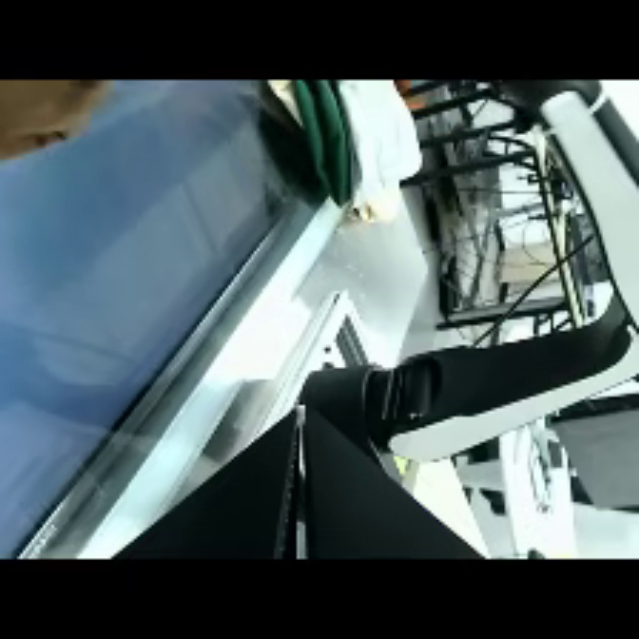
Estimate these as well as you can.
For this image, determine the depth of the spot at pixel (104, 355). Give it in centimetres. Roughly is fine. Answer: 52 cm from the camera.
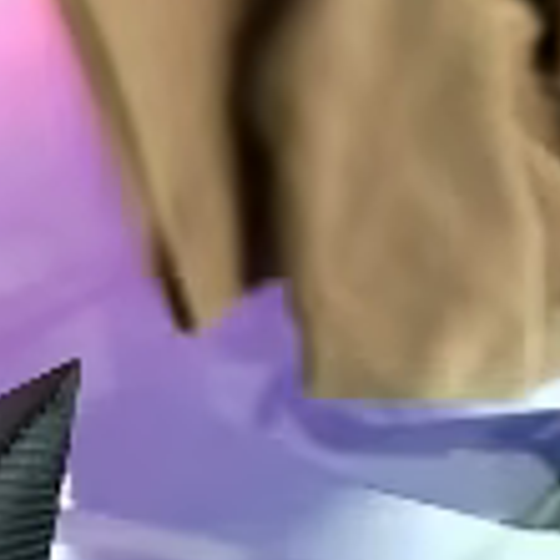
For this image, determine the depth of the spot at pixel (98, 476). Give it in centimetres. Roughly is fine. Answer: 32 cm from the camera.
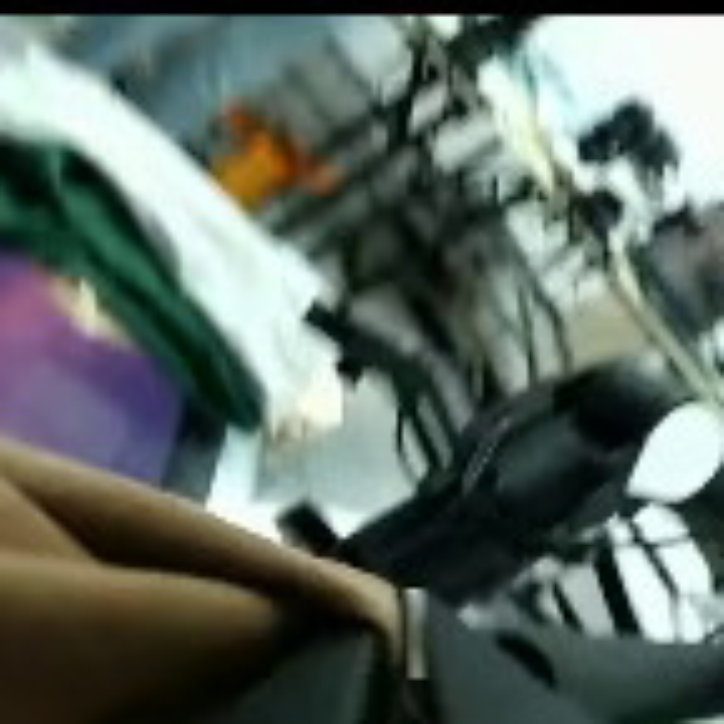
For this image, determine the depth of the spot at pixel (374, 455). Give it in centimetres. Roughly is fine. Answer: 118 cm from the camera.
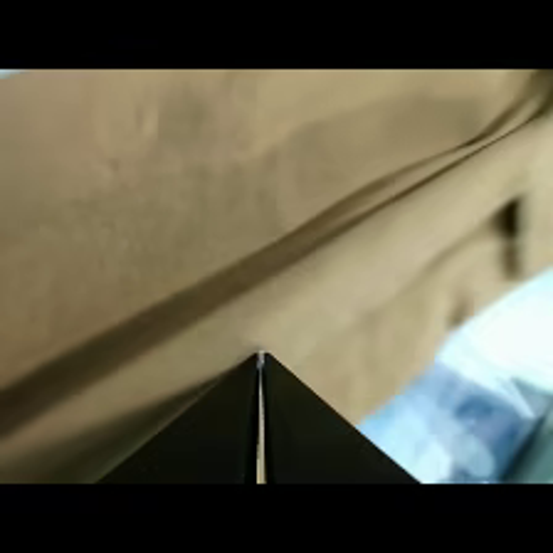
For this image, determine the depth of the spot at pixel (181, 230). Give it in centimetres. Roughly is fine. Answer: 22 cm from the camera.
